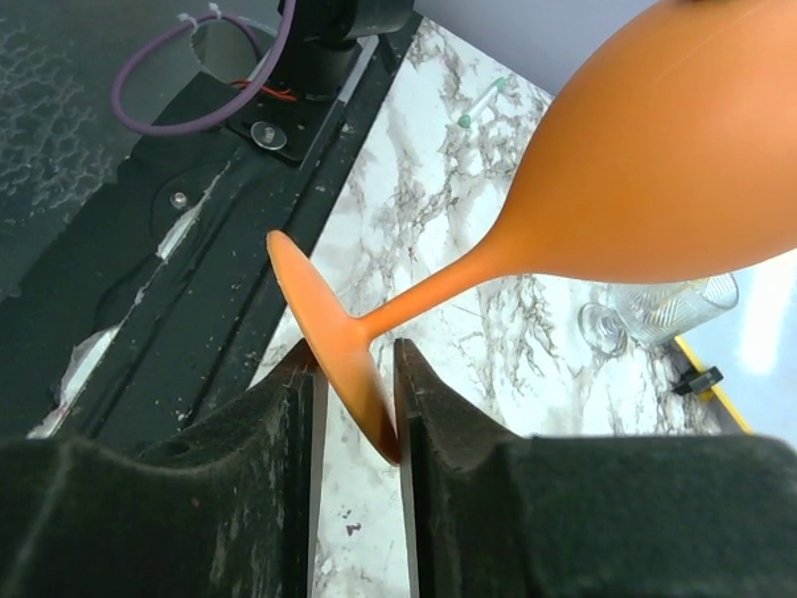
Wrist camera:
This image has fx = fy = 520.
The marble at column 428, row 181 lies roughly 37 cm from the fingertips.
